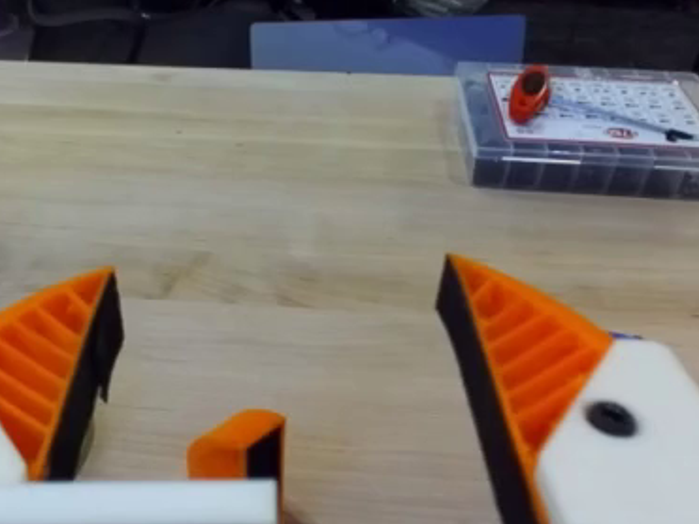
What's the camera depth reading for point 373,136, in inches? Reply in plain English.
The depth is 22.4 in.
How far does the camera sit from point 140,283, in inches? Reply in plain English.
About 16.3 in from the camera.
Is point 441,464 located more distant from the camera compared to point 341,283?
nope
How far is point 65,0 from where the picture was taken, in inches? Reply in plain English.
About 60.5 in from the camera.
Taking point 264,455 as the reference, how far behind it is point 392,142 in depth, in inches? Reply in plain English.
by 13.0 in
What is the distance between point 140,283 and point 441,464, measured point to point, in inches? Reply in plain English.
8.1 in or so.
